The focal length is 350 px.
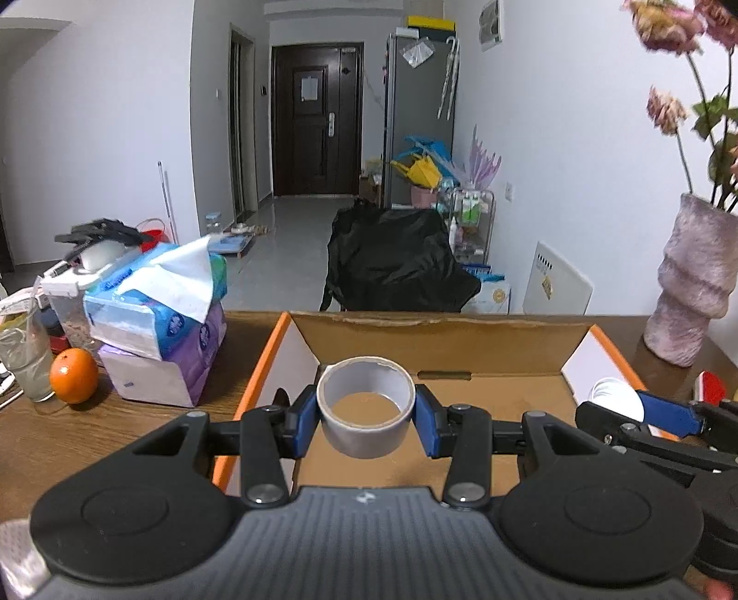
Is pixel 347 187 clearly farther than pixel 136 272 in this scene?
Yes

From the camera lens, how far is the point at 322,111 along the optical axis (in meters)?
3.893

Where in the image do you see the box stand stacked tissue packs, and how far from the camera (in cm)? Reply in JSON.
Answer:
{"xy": [157, 314], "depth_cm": 25.0}

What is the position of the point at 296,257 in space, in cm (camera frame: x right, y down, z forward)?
(-54.2, -38.6, 259.6)

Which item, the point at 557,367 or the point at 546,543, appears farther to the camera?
the point at 557,367

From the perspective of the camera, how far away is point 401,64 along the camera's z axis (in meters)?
2.237

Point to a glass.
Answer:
[23, 356]

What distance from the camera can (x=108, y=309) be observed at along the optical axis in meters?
0.248

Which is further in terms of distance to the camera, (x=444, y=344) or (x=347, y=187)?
(x=347, y=187)

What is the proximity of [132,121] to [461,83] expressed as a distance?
255.3 cm

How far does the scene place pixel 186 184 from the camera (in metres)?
2.208

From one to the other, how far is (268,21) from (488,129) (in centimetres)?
353.3

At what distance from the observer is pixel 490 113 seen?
1736mm

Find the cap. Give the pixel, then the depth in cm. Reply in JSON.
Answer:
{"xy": [616, 399], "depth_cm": 16.3}

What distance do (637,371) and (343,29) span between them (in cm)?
467.3

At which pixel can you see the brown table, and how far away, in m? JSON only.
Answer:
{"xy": [92, 429], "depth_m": 0.252}

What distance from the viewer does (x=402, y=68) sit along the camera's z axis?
2252 millimetres

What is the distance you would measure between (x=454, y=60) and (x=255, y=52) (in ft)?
7.668

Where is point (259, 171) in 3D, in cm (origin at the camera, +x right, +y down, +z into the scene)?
(-129.6, -163.4, 379.6)

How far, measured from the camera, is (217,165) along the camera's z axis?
2.655m

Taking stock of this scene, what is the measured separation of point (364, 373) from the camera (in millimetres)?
160

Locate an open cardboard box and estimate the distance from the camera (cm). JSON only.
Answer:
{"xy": [461, 337], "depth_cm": 33.6}
